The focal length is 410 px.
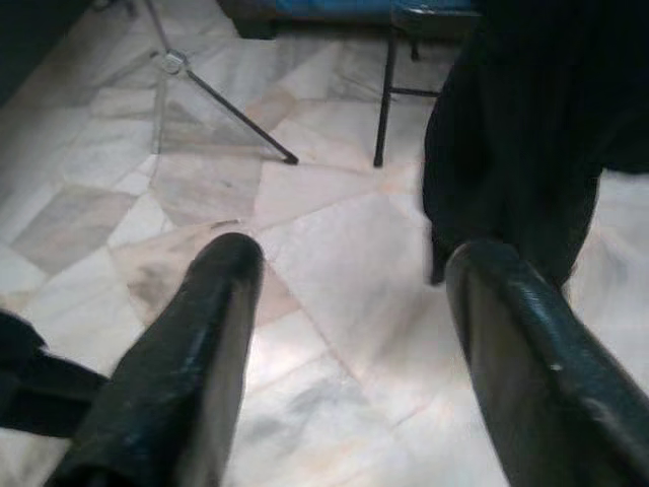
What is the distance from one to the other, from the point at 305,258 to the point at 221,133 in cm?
47.4

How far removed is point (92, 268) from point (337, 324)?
0.606 metres

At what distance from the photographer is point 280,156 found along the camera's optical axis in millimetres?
1060

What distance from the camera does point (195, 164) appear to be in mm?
1088

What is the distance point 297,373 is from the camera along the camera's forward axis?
0.801 metres

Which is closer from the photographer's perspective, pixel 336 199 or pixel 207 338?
pixel 207 338

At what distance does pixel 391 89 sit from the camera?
0.906 metres

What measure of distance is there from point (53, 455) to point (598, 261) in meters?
1.165

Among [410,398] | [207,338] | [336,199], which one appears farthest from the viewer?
[336,199]

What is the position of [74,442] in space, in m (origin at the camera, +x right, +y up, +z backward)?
(-0.038, -0.030, -0.063)

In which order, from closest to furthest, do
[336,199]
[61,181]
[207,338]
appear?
[207,338] < [336,199] < [61,181]

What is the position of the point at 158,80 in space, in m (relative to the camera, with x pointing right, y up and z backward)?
(-0.374, 0.375, -0.915)

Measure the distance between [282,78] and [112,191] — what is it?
58.1cm

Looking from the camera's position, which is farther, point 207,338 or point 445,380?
point 445,380

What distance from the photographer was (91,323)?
902mm

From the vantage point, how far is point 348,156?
1.031 meters

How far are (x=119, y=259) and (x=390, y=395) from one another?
2.291ft

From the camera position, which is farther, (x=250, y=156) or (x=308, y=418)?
(x=250, y=156)

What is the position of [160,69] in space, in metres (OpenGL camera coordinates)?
(-0.349, 0.378, -0.865)

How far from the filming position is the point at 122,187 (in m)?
1.087

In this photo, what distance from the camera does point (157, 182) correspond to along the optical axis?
1.076 m

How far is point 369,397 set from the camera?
0.770 metres

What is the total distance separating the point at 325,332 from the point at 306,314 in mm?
55
